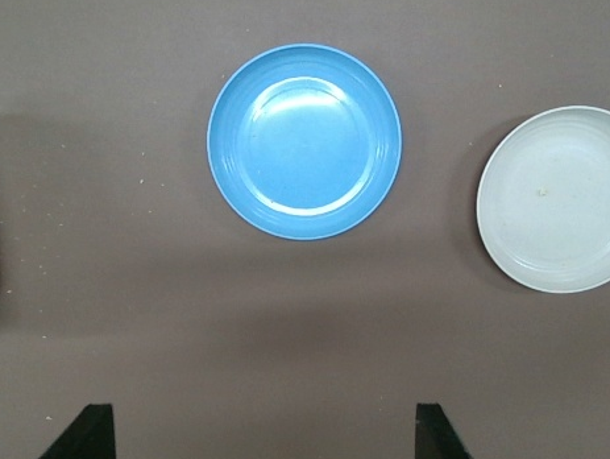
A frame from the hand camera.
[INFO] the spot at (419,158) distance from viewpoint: 55.2 cm.
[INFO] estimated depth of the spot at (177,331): 58.2 cm.
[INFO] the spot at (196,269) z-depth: 57.0 cm.
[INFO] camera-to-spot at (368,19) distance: 52.6 cm.
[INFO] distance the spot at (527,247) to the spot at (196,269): 36.4 cm.
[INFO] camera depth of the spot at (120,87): 53.4 cm.
